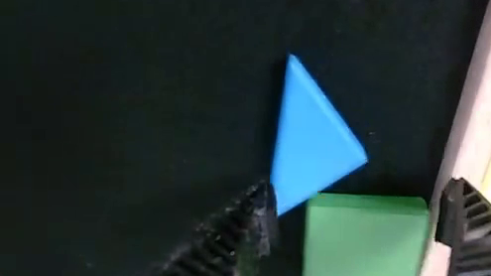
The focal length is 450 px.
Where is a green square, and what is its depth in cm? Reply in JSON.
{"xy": [364, 242], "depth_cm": 13.5}
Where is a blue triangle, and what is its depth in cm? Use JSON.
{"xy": [318, 150], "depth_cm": 12.5}
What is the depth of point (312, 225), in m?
0.132
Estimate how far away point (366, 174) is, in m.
0.136
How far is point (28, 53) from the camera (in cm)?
11.5
